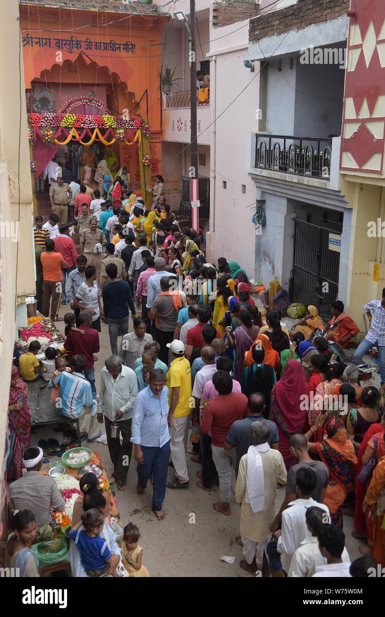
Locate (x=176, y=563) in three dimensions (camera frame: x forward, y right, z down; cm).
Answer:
(523, -16, 243)

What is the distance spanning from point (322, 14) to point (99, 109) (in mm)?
11307

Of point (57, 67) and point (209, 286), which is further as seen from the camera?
point (57, 67)

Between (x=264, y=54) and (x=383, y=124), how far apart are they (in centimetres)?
485

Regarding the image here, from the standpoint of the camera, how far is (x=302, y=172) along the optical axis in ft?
34.5

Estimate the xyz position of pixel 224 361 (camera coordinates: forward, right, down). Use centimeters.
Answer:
(586, 34, 56)

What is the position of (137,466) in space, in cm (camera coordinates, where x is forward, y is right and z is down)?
(613, -61, 176)

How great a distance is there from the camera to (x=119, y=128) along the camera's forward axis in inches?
757

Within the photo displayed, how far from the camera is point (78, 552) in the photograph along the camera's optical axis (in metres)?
4.11

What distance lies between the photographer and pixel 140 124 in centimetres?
1973

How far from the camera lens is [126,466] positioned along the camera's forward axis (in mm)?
6340

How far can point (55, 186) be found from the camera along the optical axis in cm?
1653

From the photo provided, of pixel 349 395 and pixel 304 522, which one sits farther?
pixel 349 395

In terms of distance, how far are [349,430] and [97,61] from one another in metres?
17.8

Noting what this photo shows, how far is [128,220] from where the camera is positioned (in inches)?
552

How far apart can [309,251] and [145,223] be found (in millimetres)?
4388

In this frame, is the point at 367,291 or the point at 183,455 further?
the point at 367,291

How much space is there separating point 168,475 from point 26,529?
2876 millimetres

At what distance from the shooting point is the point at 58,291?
11445 mm

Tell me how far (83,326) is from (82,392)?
1084 mm

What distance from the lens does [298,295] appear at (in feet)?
39.7
